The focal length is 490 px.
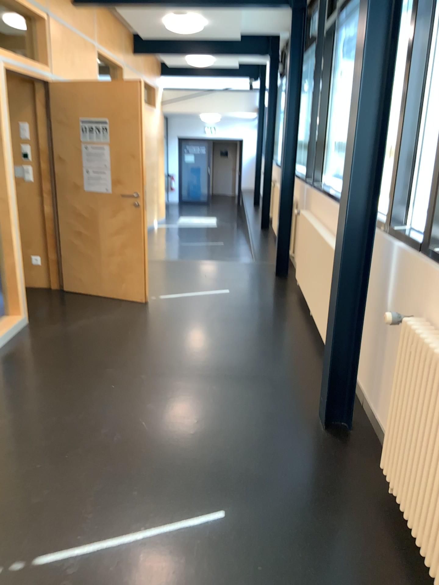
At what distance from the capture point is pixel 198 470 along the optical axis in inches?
93.5

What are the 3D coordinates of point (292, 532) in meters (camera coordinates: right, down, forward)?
(0.31, 1.02, 2.01)

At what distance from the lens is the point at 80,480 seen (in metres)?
2.28

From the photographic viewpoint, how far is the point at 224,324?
13.9 ft

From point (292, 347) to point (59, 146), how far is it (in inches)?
114

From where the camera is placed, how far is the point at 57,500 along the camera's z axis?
2.15m

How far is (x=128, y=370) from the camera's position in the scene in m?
3.37

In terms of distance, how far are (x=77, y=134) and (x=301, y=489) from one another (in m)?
3.70

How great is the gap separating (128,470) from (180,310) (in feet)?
7.52

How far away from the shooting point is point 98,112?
4434mm

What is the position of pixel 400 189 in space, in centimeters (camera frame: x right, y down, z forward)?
(101, -53, 270)

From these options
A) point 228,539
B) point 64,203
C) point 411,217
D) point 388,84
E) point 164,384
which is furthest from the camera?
point 64,203

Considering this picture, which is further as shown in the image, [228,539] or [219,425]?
[219,425]

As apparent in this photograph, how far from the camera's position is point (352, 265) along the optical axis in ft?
8.22

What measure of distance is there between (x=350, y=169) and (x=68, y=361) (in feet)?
7.56

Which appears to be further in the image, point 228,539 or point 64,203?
point 64,203

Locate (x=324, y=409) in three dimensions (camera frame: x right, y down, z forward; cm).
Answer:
(60, 70, 278)

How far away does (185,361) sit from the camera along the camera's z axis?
354cm

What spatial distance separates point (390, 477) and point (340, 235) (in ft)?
3.79

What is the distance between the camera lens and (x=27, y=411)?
9.32 feet

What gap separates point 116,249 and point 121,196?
51 cm

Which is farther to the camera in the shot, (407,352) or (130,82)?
(130,82)

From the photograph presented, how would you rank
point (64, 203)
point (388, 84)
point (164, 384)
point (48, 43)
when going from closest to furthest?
point (388, 84) → point (164, 384) → point (48, 43) → point (64, 203)
